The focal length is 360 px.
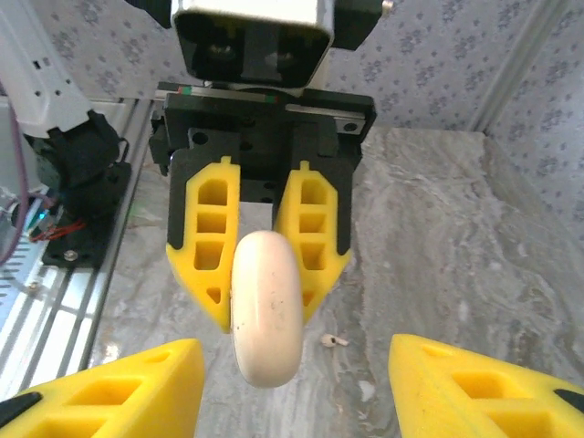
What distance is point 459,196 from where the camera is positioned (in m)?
0.634

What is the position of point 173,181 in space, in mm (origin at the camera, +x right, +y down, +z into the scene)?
(-44, -14, 131)

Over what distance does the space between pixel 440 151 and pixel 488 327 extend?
15.50 inches

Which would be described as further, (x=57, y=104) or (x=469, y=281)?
(x=469, y=281)

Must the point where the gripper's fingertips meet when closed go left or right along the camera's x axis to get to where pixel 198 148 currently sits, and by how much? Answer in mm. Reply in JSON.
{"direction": "left", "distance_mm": 37}

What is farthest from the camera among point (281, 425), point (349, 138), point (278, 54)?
point (281, 425)

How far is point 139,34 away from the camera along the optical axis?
2.071ft

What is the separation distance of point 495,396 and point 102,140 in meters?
0.462

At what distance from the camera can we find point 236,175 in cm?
13.6

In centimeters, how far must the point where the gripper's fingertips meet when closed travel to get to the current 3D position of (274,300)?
2.1

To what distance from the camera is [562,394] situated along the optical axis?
0.200 ft

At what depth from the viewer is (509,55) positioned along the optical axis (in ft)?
2.389

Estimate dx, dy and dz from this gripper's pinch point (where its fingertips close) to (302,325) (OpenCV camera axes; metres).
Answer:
(0.002, -0.001, 0.021)

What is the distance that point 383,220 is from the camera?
0.569 m

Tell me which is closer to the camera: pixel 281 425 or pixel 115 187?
pixel 281 425

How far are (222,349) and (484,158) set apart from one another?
2.108ft

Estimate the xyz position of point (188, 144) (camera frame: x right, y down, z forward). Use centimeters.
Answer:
(-4.5, -3.2, 15.4)

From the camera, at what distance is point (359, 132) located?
0.553 feet

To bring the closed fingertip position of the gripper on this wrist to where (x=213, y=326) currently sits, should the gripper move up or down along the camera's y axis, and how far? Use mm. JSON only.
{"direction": "down", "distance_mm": 89}

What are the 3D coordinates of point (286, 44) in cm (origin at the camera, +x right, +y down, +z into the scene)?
(-0.2, -4.8, 9.8)

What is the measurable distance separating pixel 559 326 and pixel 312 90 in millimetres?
510

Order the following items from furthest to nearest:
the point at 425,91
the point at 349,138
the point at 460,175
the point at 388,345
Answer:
the point at 425,91, the point at 460,175, the point at 388,345, the point at 349,138

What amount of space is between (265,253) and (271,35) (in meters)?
0.066

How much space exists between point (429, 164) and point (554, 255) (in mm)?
257

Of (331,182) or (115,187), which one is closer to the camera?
(331,182)

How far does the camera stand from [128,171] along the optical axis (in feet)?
1.849

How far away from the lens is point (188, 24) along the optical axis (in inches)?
3.50
